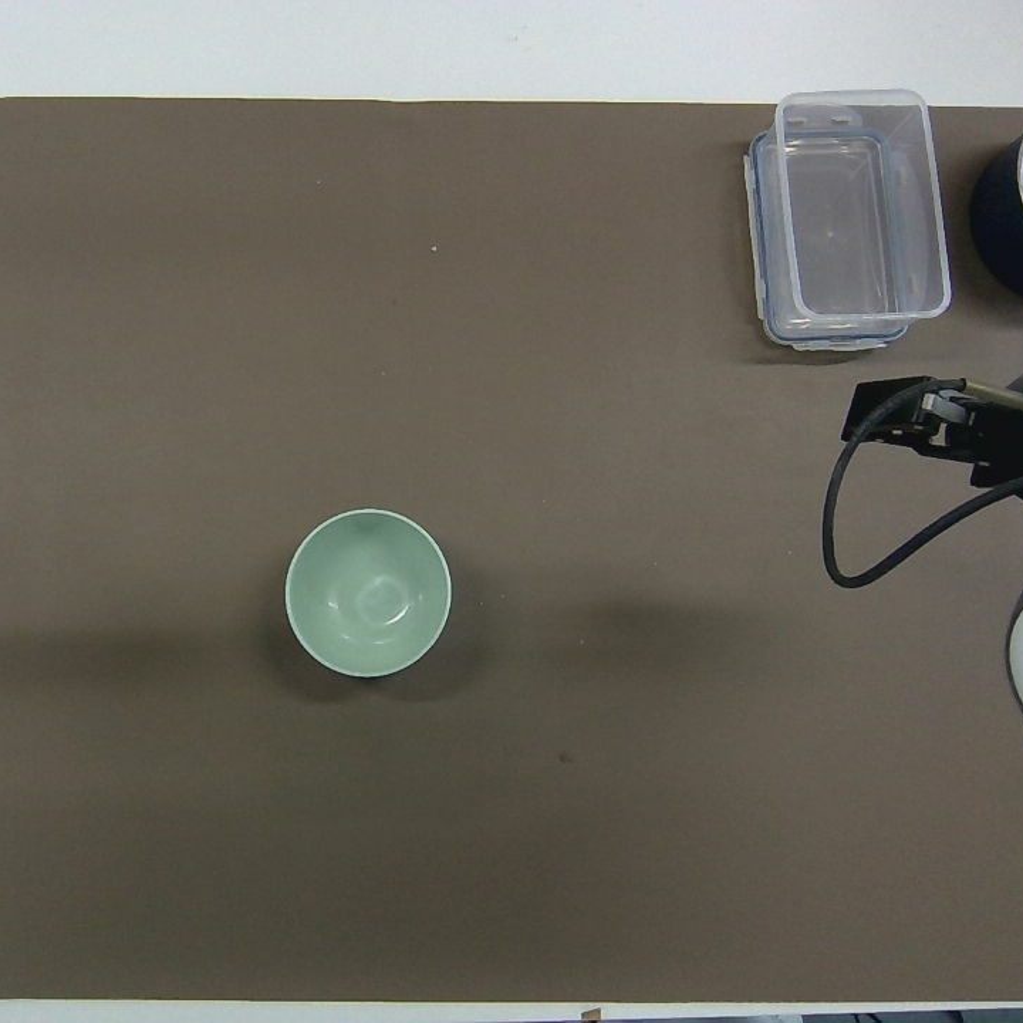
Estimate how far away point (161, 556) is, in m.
0.85
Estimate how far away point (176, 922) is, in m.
0.82
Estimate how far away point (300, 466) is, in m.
0.87
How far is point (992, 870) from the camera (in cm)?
82.1
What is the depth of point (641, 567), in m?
0.85
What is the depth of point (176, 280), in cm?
88.4
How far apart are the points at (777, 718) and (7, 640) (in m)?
0.67
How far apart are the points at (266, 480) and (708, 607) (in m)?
0.40
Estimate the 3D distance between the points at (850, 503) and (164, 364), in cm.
62.0
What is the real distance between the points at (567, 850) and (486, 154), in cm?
62.3
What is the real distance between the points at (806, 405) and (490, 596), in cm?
33.2
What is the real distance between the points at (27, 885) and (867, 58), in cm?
105.8
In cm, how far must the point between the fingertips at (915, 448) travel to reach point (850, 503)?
23.5
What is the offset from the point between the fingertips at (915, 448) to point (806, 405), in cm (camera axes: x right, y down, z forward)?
3.5, -5.4, 24.4
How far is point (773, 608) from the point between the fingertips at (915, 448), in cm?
25.3
